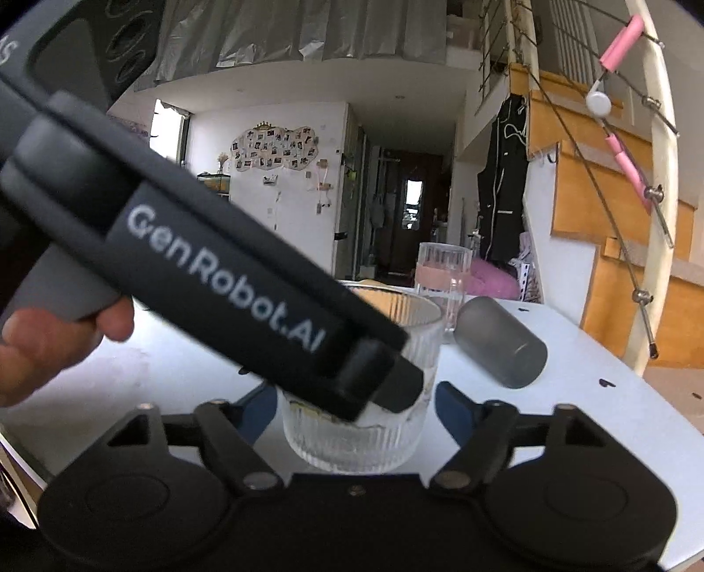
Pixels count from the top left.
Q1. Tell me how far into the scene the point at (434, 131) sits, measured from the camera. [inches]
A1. 132.7

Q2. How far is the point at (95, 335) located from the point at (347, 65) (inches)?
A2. 99.7

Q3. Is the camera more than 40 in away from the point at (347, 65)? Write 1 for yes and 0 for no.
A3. 1

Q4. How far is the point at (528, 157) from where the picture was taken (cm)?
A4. 90.2

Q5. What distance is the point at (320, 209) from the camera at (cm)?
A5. 304.0

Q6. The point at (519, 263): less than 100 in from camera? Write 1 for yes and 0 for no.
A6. 1

